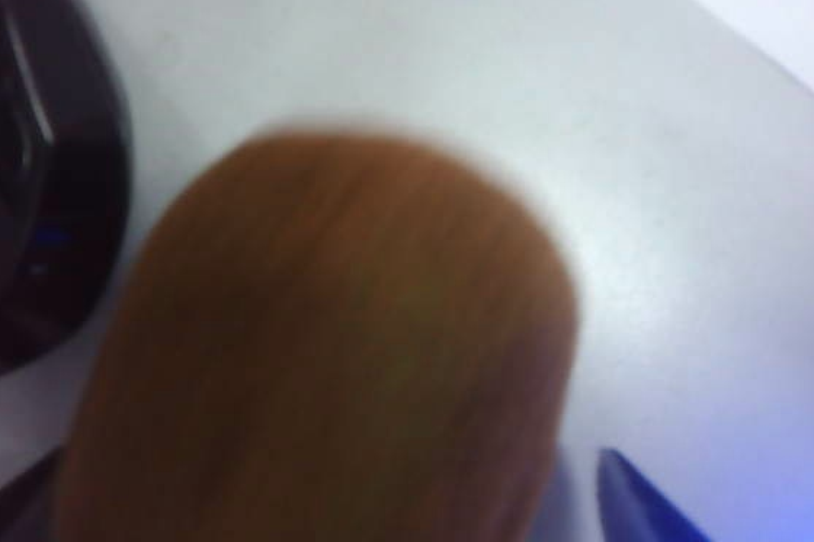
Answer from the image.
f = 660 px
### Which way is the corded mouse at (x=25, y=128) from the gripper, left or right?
left

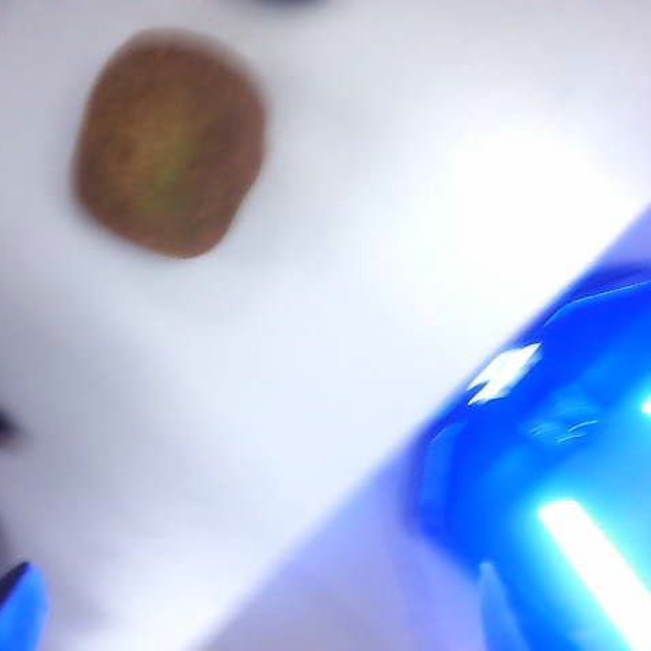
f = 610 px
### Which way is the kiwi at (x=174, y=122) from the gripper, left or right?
left

